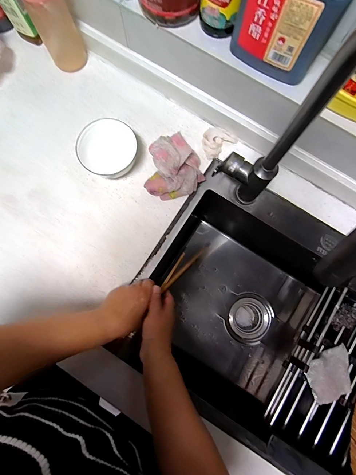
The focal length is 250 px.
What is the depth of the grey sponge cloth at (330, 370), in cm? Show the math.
Edges: (322, 351), (339, 398)
True size: about 10.6 cm
Size in the image = sqrt((339 - 322)^2 + (398 - 351)^2) = 50 px
Distance = focal length * true size / size in the image = 250 * 10.6 / 50 = 53.0 cm
